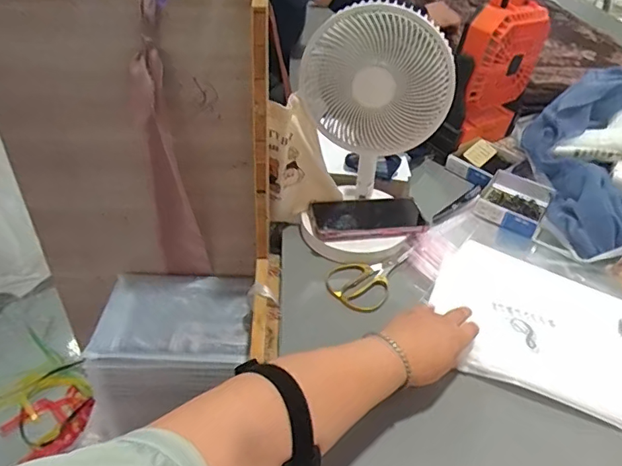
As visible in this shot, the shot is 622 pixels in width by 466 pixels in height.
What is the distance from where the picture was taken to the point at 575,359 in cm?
59.0

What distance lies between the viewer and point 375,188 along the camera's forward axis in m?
0.798

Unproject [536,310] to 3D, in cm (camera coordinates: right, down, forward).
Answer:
(29.1, 10.0, 65.0)

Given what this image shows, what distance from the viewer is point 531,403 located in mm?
549

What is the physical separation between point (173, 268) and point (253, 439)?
48.8 cm

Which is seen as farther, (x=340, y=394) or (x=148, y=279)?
(x=148, y=279)

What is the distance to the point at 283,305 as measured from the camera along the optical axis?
663 mm

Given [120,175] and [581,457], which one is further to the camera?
[120,175]

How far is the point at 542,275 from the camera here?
2.295 ft

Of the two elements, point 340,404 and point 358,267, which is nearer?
point 340,404

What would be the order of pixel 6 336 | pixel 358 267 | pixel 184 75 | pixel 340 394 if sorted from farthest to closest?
pixel 6 336
pixel 358 267
pixel 184 75
pixel 340 394

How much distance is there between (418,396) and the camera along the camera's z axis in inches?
21.94

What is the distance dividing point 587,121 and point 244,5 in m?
0.651

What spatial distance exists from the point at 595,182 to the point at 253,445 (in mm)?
637

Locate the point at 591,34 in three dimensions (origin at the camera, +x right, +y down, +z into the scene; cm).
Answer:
(79.7, -56.4, 140.6)

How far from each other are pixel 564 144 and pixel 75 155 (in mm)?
793

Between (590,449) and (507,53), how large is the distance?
0.613 m

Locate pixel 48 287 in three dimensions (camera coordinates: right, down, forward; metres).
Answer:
(-0.860, 0.179, 1.617)

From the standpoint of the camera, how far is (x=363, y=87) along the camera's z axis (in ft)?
2.068

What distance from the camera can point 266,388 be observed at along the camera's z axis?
0.372 m

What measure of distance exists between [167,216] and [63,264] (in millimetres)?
234

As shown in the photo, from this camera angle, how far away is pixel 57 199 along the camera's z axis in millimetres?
746

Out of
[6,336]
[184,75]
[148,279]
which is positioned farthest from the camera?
[6,336]
